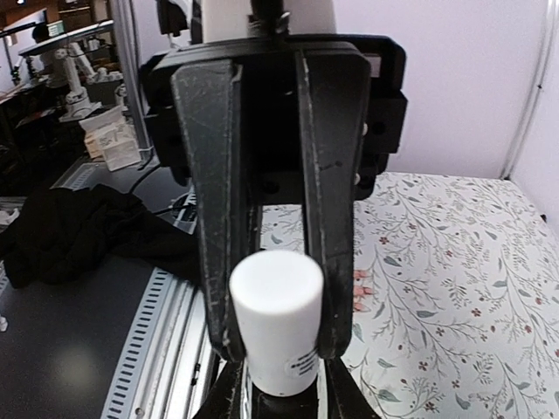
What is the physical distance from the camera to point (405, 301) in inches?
15.95

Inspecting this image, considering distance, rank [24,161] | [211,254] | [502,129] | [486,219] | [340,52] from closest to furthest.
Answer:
[211,254] < [340,52] < [486,219] < [502,129] < [24,161]

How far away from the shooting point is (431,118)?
64.7cm

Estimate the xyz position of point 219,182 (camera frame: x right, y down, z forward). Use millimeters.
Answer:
(-13, -6, 65)

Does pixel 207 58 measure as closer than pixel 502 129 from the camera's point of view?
Yes

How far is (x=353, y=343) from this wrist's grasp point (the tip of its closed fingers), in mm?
310

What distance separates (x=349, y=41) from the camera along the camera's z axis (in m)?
0.10

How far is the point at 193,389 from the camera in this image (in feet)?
1.02

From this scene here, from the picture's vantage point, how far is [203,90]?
7.7cm

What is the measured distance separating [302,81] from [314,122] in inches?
0.60

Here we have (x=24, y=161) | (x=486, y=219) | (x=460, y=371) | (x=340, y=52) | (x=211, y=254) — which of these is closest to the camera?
(x=211, y=254)

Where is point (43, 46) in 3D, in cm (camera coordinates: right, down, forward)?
(-68.6, -46.6, 58.2)

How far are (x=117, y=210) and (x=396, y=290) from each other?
1.629 ft

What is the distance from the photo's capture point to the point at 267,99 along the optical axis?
0.09 m

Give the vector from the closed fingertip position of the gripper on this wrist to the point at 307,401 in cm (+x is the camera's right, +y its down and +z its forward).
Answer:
(0.6, -0.4, -3.0)

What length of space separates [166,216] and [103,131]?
43.0cm

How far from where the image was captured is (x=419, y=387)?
0.30m

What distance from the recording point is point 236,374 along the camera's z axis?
2.90 inches

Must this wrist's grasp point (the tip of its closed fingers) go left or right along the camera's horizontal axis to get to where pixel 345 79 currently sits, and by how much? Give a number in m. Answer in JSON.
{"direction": "right", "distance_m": 0.017}

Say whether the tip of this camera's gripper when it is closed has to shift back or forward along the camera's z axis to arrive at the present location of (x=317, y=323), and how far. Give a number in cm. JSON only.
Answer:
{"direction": "back", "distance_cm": 4.0}

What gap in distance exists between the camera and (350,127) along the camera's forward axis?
0.07 meters

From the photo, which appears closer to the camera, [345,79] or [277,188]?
[345,79]

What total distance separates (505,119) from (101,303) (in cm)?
99.3

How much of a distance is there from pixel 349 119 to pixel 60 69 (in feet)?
11.64

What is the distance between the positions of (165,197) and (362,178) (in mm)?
571

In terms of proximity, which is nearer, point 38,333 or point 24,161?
point 38,333

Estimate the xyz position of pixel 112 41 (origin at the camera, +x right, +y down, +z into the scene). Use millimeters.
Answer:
(-484, -479, 671)
